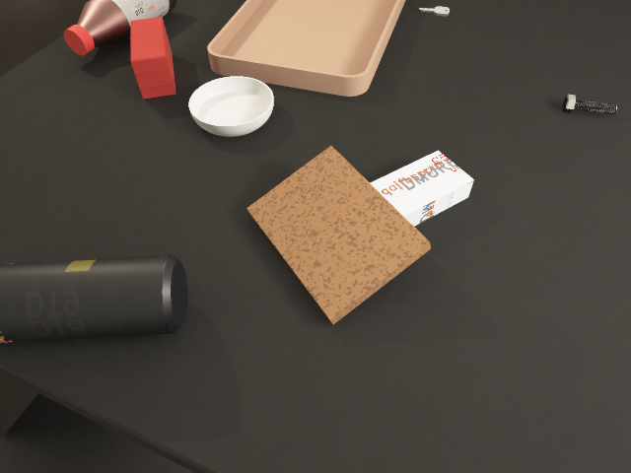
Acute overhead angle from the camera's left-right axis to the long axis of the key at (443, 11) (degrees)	13
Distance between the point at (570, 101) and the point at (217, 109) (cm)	35.5
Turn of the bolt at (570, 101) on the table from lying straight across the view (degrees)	14
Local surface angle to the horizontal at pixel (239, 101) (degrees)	0
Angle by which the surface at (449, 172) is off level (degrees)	0
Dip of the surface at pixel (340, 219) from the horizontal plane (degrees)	19
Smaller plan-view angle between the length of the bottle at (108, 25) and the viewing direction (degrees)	28
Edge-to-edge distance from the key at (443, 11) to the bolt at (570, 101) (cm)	21.2
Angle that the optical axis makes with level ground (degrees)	51
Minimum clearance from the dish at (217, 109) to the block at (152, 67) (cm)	3.5
